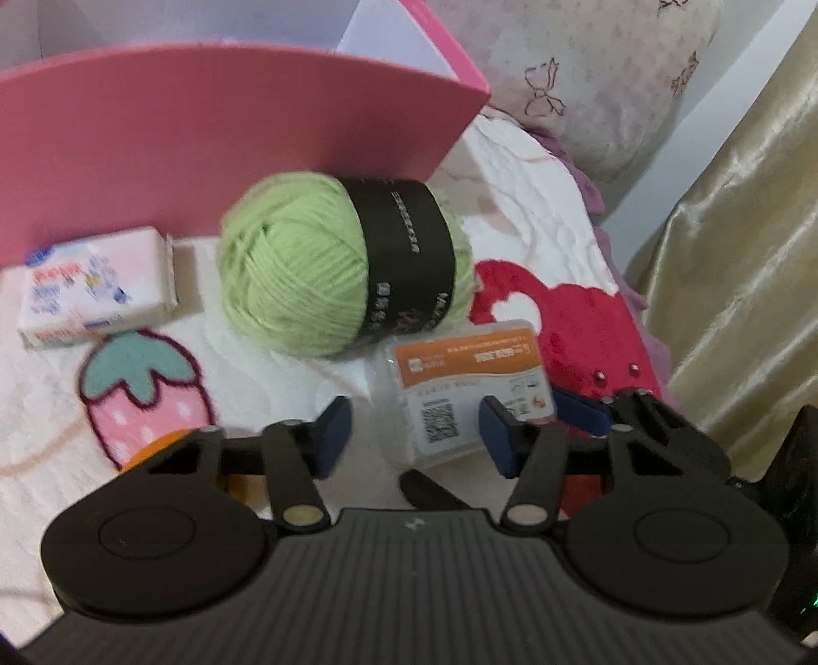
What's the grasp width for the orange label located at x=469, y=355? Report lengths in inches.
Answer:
About 0.7 inches.
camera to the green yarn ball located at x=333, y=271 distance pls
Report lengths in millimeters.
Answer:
Around 130 millimeters.
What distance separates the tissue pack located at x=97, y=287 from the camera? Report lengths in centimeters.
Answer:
12.3 centimeters from the camera.
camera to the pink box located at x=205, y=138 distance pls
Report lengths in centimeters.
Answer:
Approximately 12.0 centimeters.
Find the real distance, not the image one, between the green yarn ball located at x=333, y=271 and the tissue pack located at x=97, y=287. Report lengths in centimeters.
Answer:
About 11.0 centimeters.
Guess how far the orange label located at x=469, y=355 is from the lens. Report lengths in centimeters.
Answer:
Estimated at 17.2 centimeters.
